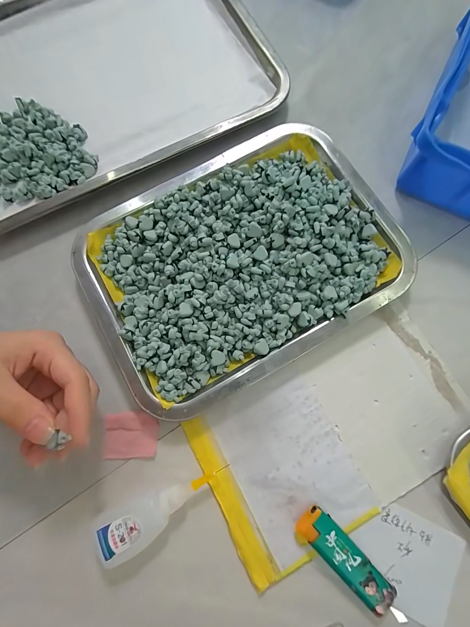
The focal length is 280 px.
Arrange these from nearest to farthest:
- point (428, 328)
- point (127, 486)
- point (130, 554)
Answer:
point (130, 554) < point (127, 486) < point (428, 328)

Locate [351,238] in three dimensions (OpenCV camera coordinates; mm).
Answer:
(100, -64, 236)

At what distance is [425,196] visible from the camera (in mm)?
266

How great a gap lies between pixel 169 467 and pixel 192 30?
52.8 cm

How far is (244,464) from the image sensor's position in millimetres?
216

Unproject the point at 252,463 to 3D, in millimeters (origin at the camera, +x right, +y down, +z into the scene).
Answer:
(14, 118, 216)

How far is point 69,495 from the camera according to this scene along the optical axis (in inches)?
8.53

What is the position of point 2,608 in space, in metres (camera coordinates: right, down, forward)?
(-0.171, 0.217, 0.203)

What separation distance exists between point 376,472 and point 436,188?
0.825ft

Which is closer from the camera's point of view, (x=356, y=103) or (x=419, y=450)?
(x=419, y=450)

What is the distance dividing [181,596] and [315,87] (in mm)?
483

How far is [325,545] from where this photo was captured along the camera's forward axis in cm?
19.3

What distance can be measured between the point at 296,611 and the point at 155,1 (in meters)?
0.624

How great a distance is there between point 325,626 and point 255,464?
0.116 metres

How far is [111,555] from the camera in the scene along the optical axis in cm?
18.9

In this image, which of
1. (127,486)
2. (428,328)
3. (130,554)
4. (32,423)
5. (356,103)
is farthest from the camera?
(356,103)

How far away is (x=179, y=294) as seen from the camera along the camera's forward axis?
0.218 meters

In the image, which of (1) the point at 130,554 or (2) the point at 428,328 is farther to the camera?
(2) the point at 428,328

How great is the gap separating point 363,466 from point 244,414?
100 mm

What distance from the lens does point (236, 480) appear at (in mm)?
213

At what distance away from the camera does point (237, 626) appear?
0.647 ft

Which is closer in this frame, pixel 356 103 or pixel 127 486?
pixel 127 486

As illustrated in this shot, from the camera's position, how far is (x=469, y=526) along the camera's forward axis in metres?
0.198
